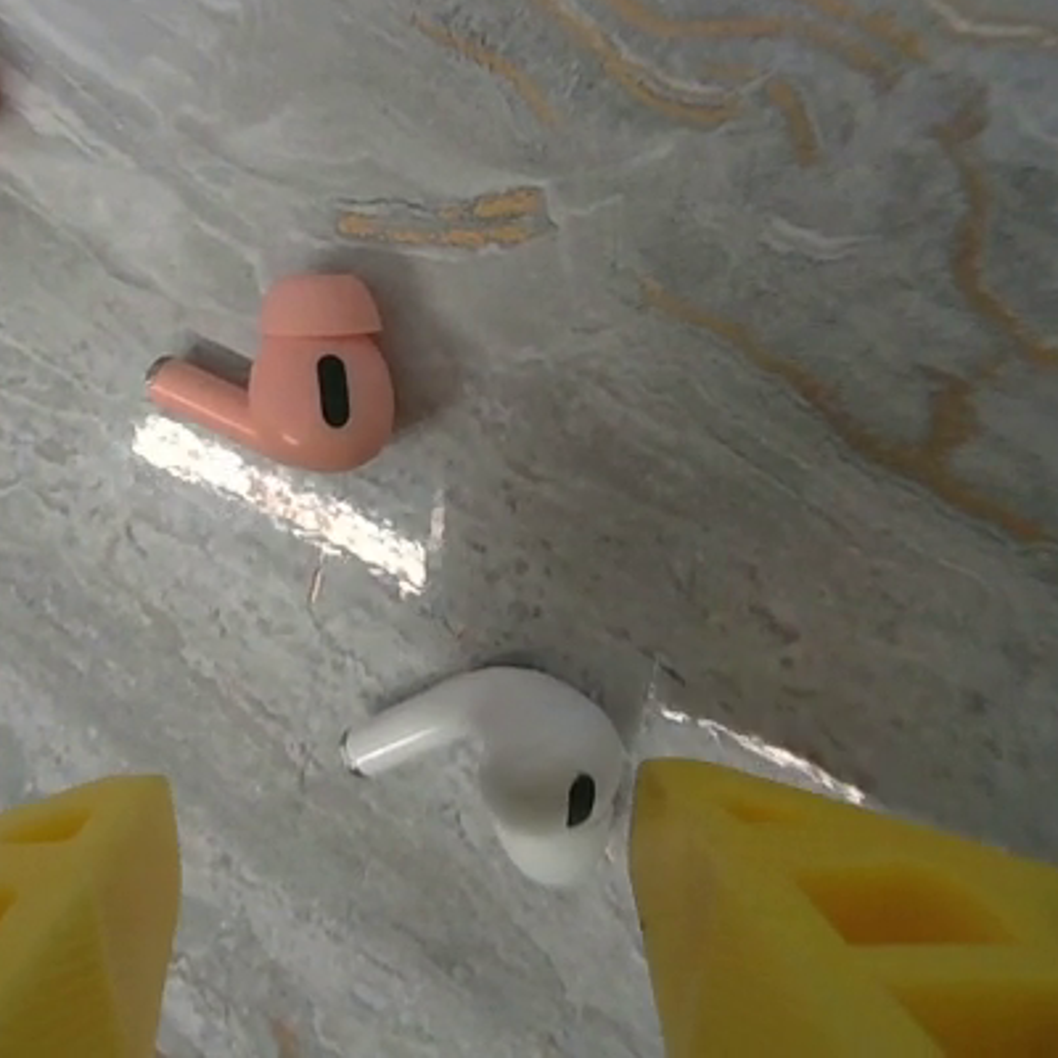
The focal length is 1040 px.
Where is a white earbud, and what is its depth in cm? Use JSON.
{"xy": [551, 741], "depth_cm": 10.7}
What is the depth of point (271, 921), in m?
0.139
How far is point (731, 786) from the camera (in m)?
0.084
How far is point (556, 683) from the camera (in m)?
0.112
